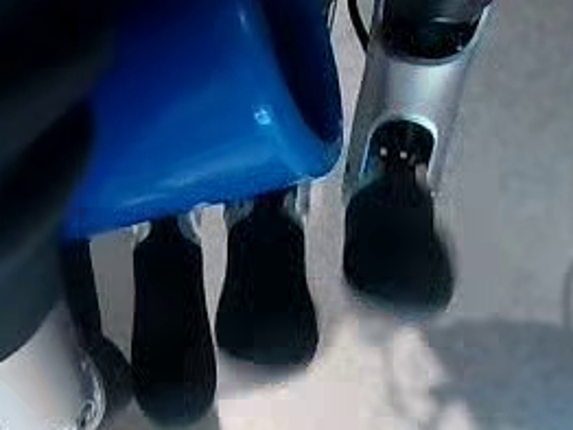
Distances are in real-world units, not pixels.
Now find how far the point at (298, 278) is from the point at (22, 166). Roughly 8.0cm
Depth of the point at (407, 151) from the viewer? Roughly 14.0cm
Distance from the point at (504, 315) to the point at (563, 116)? Roughly 13.6cm
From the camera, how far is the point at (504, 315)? Roughly 50.0cm
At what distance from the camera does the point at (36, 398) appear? Roughly 9.0cm
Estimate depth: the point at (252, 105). Roughly 8.2cm
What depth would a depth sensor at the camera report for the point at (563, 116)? Roughly 51.2cm
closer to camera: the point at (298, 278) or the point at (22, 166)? The point at (22, 166)
